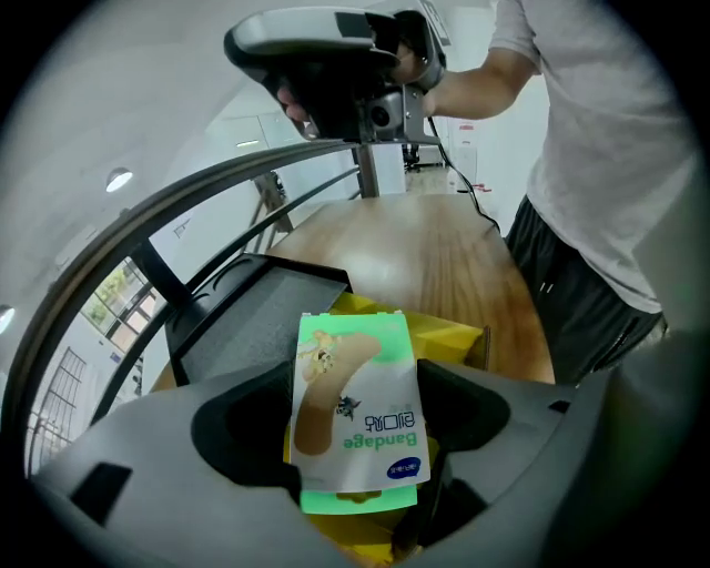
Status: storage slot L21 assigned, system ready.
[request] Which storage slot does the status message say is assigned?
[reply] The assigned storage slot is L21.
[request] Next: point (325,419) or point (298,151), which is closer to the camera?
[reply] Point (325,419)
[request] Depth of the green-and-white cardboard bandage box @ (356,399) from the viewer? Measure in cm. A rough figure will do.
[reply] About 9 centimetres
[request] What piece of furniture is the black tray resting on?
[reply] A wooden table
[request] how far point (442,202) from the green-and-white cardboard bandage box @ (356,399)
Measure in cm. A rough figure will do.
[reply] About 57 centimetres
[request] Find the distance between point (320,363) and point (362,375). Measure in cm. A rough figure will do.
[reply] About 3 centimetres
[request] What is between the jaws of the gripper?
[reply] A bandage box
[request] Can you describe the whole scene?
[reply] A gripper holds a green and white bandage box above a wooden table, with a yellow object and a black tray nearby. A person in a white shirt and dark pants stands on the right, holding a grey and black device. A dark railing curves along the left side of a bright, white-walled interior.
